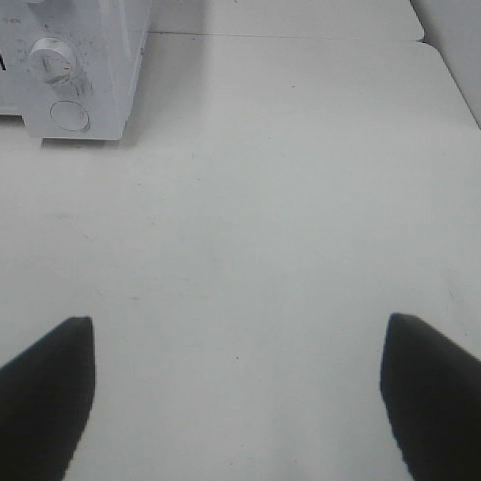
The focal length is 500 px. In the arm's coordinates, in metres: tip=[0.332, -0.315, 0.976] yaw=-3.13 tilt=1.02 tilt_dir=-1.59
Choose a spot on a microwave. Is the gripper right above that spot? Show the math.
Microwave: pixel (70, 70)
Going straight down, the gripper lands: below the image
Gap right in the image ≈ -0.130 m
Gap up in the image ≈ 0.319 m
Image right, in the arm's axes = (cos(yaw), sin(yaw)) = (cos(-3.13), sin(-3.13)) = (-1.000, -0.012)
Image up, in the arm's axes = (-sin(yaw), cos(yaw)) = (0.012, -1.000)
Move = gap right * image right + gap up * image up = -0.130 * (-1.000, -0.012) + 0.319 * (0.012, -1.000) = (0.134, -0.317) m
Target = tip + move = (0.332, -0.315) + (0.134, -0.317) = (0.466, -0.632) m
Distance to move = sqrt(0.134^2 + (-0.317)^2) = 0.344 m
Lined up (within 0.02 m)? 0.344 >= 0.02, so no
